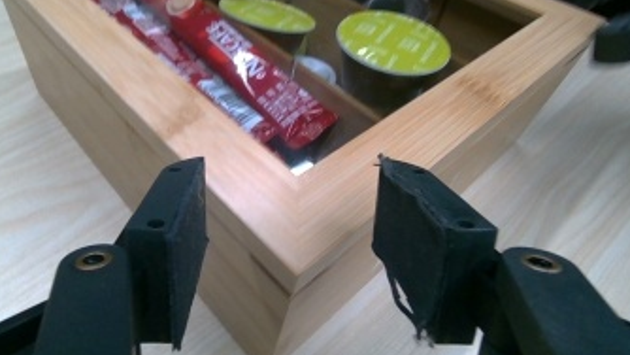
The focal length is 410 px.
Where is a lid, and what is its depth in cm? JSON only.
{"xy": [389, 42], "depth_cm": 18.9}
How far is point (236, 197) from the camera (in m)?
0.118
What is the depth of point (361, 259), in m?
0.146
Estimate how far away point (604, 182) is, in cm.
25.6
